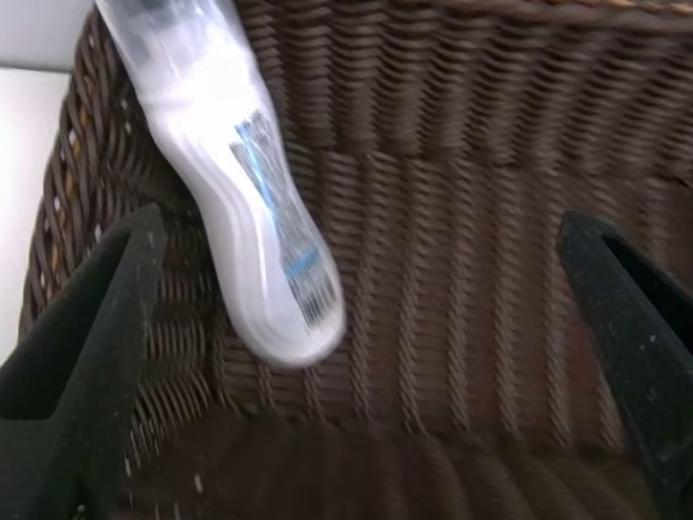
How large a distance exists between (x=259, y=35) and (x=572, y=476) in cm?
20.8

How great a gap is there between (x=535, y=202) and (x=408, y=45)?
10.6 cm

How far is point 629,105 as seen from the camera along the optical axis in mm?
251

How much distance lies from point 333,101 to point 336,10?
2.18 inches

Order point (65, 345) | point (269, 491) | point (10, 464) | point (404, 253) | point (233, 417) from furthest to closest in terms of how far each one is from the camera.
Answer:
point (404, 253), point (233, 417), point (269, 491), point (65, 345), point (10, 464)

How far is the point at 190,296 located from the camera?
0.267m

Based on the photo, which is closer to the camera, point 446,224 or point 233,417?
point 233,417

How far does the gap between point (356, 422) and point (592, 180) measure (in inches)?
6.23

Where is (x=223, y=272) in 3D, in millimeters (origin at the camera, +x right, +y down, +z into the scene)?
(-45, 5, 225)

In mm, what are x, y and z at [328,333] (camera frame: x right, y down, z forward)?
(-7, 29, 244)

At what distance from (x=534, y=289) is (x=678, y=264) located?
0.067 meters

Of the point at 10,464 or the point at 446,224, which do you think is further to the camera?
the point at 446,224

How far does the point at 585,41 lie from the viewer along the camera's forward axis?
0.219 metres

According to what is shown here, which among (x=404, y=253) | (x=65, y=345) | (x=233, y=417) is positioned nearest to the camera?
(x=65, y=345)

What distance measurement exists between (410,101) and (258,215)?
0.301ft

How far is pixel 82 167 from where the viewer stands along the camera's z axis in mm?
195

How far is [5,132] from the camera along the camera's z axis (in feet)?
1.021

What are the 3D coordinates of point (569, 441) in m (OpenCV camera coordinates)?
(0.095, 0.078, 0.269)

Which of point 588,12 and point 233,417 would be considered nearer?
point 588,12

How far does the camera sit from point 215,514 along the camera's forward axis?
187 mm

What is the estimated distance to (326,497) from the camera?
0.207 metres

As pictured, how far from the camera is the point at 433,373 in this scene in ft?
0.907

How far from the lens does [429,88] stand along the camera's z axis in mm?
254
